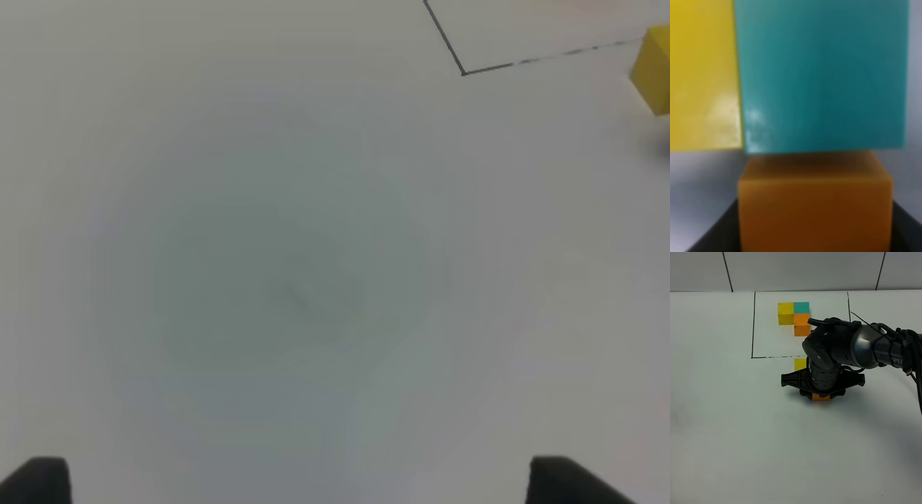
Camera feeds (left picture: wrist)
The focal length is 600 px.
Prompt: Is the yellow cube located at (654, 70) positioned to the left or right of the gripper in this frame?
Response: right

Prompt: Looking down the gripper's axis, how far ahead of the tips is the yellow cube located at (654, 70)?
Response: 35.0 centimetres

